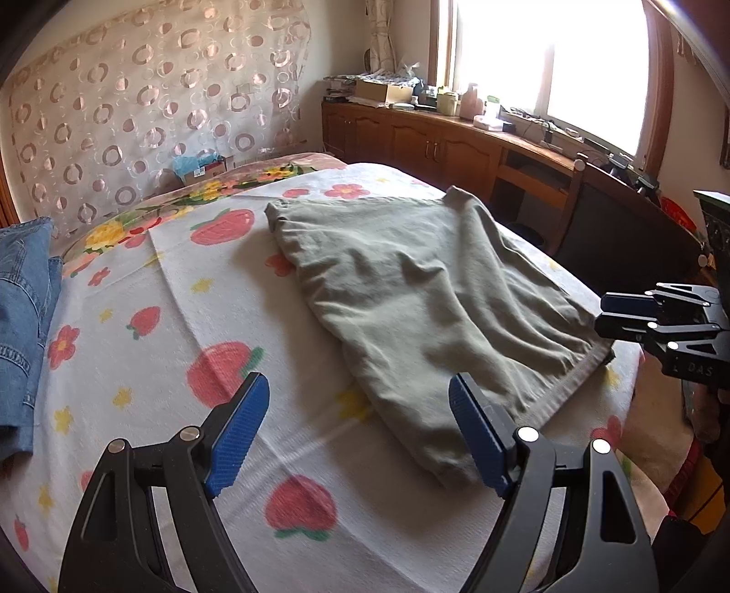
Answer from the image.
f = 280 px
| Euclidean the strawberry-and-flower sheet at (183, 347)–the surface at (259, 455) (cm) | 9 |
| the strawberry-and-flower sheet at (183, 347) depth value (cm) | 16 |
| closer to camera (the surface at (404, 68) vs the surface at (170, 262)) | surface at (170, 262) |
